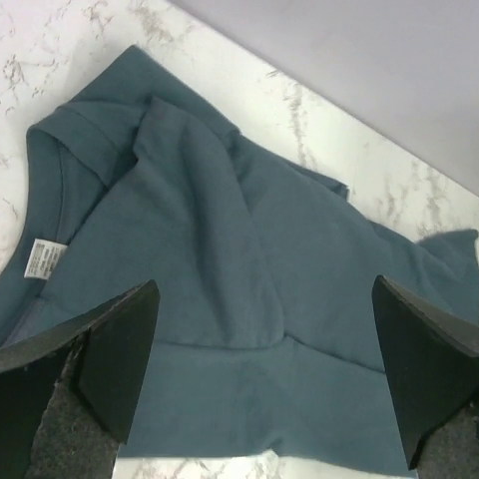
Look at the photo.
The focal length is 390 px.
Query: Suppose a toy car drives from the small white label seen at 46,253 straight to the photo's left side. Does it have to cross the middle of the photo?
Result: No.
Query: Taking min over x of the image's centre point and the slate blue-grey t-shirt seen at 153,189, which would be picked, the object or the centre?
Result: The object.
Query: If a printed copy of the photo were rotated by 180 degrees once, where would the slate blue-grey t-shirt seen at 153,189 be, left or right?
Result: Right.
